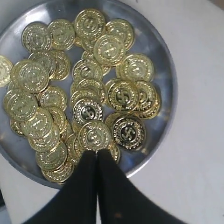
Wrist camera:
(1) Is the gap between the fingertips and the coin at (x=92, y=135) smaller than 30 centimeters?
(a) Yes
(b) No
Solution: a
